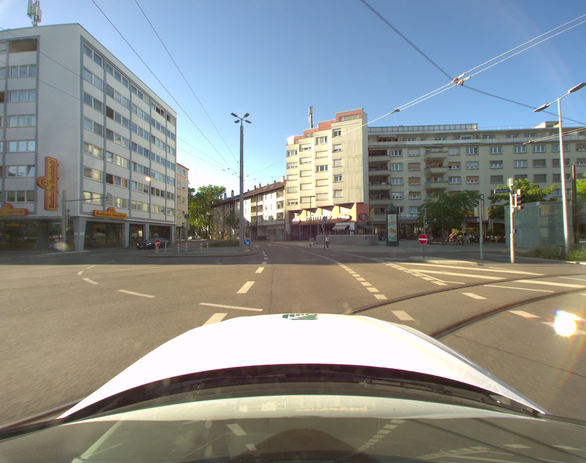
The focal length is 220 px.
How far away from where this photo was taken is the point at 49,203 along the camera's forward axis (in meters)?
23.3

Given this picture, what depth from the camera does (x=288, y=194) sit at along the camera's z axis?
4995cm

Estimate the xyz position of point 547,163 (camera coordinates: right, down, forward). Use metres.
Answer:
(46.51, -12.15, 40.69)

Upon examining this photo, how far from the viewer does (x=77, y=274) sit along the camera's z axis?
933 cm

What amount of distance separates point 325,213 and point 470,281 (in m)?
37.1

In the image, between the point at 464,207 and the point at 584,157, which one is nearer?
the point at 464,207

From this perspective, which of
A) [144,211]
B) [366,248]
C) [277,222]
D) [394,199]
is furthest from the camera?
[277,222]

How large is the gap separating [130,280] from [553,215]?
31.7 m

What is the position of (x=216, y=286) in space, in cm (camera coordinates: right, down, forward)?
(-252, 171, 681)

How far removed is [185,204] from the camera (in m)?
45.8

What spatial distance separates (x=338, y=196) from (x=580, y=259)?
30.5 meters

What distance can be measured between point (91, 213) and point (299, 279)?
30.1 metres

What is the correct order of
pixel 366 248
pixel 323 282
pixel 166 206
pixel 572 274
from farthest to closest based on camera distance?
pixel 166 206 → pixel 366 248 → pixel 572 274 → pixel 323 282

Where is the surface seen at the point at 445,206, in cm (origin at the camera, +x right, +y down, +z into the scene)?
(1962, -305, 2906)

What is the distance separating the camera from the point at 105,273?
928cm

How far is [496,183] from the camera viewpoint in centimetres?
4118

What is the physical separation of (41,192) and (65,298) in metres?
30.1

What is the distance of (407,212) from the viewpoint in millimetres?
41865

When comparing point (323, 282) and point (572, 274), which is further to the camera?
point (572, 274)

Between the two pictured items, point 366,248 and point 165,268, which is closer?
point 165,268

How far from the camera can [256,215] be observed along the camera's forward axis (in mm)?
60688

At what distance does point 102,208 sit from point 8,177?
9.40 metres

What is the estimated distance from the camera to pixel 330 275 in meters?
8.57
